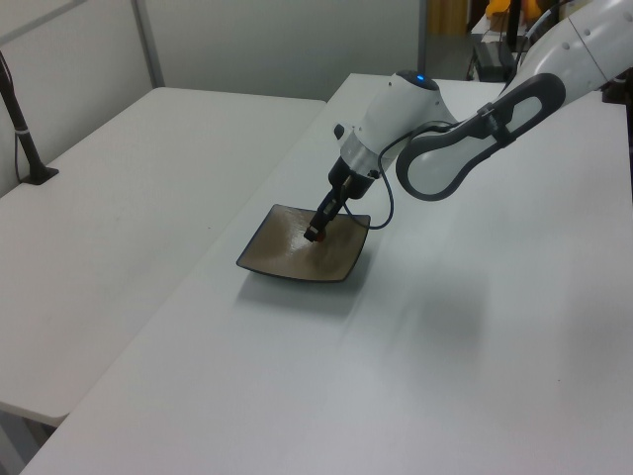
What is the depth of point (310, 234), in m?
1.115
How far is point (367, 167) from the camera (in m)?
1.003
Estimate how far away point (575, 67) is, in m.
0.829
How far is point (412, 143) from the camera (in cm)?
90.8
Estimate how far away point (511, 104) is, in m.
0.839
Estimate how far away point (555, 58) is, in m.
0.832
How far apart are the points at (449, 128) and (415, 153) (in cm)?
9.7
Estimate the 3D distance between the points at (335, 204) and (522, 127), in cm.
34.2
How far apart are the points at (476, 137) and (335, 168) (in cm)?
26.8
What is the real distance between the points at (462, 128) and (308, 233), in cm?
36.6
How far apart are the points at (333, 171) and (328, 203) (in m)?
0.056
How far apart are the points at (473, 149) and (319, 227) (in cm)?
32.5
